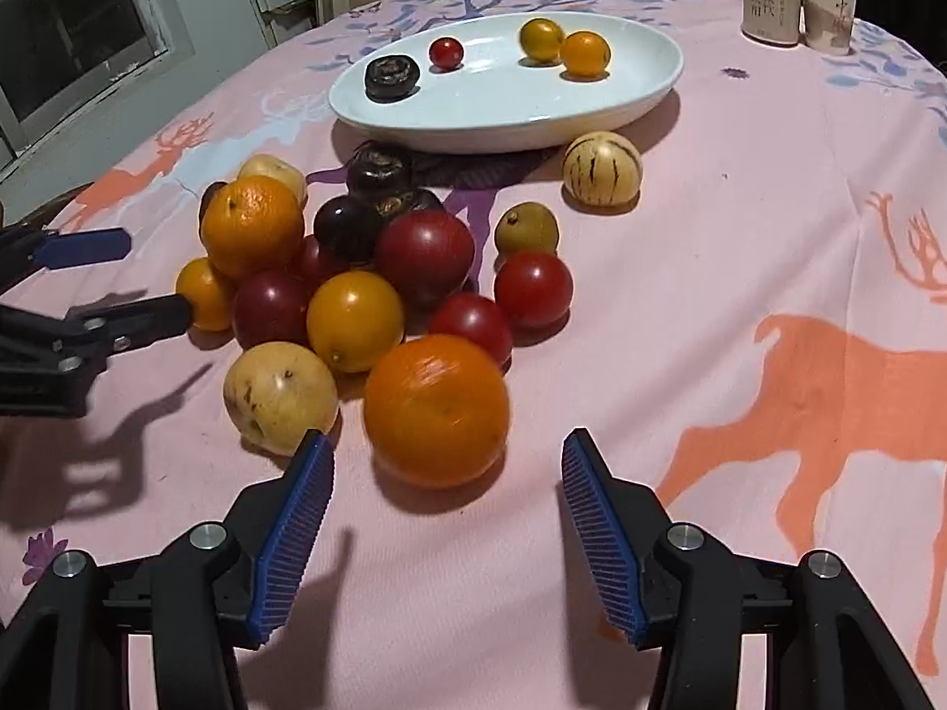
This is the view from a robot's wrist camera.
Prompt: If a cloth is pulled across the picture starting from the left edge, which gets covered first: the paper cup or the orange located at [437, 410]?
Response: the orange

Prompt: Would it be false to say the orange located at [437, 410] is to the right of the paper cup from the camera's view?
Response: yes

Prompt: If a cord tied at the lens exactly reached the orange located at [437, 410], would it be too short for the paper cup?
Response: yes

